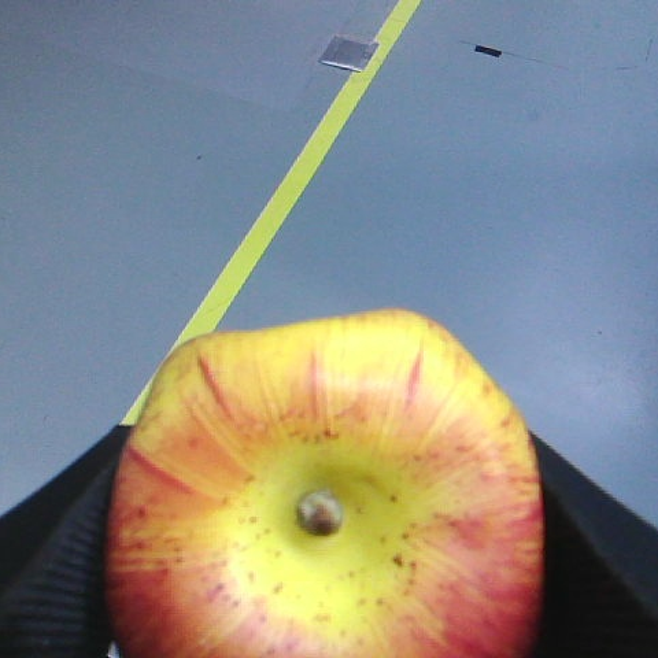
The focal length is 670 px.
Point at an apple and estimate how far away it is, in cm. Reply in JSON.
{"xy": [325, 496], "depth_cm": 9.0}
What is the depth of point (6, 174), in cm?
158.5
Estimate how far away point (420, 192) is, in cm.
146.0
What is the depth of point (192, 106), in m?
1.660
